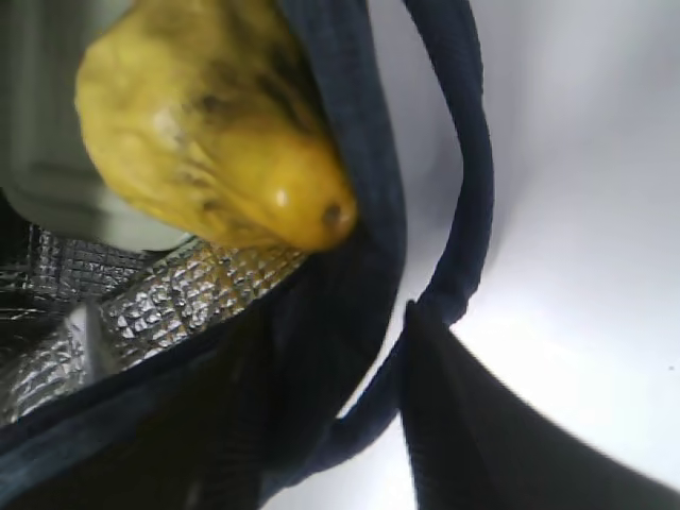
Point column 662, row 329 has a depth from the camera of 17.7 centimetres.
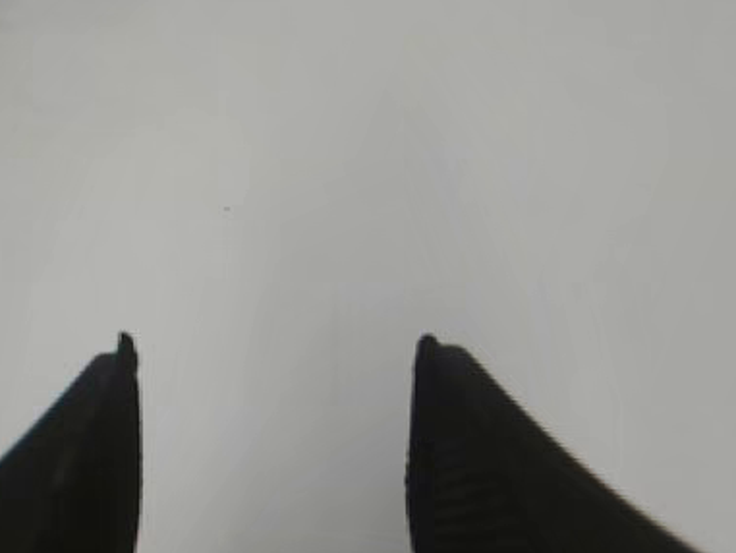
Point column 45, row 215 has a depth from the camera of 38.7 centimetres.
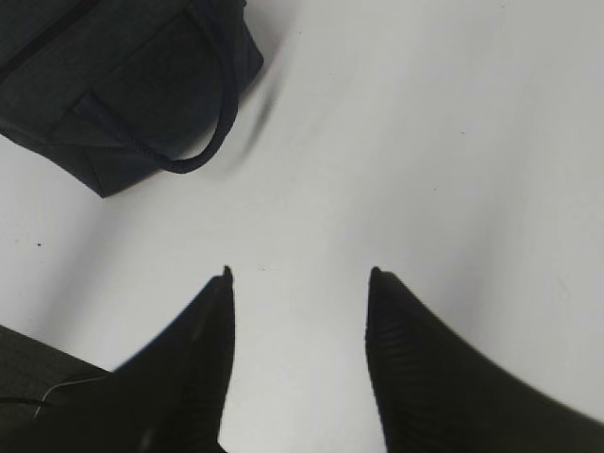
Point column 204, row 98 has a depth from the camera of 44.1 centimetres.
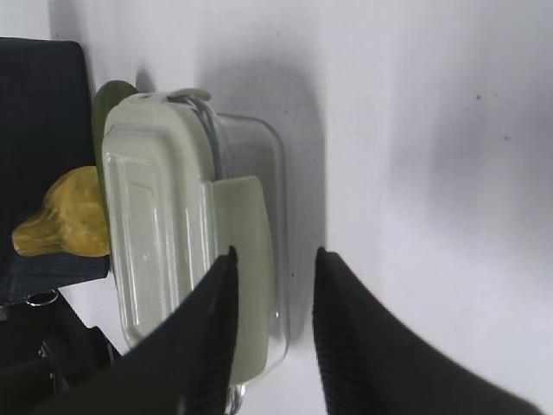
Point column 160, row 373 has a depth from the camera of 6.8 centimetres.
